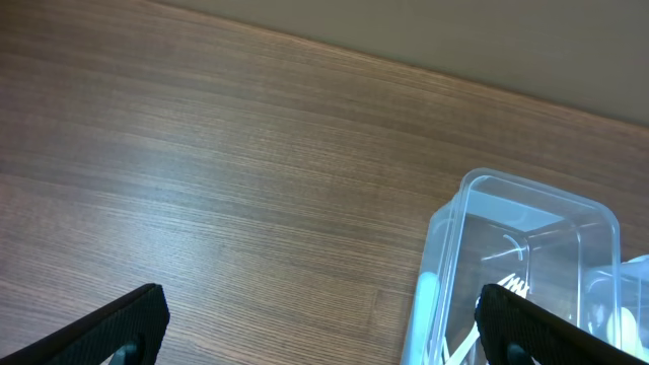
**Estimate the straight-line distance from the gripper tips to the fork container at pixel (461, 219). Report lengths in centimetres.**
20.5

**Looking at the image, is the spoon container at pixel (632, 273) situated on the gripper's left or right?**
right

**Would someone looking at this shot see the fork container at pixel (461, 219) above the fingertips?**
yes

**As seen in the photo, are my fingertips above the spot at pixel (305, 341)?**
yes

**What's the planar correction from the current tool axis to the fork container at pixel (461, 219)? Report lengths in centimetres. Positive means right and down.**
11.2, 7.2

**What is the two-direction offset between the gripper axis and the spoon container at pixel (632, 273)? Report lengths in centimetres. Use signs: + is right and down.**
32.0, 16.0

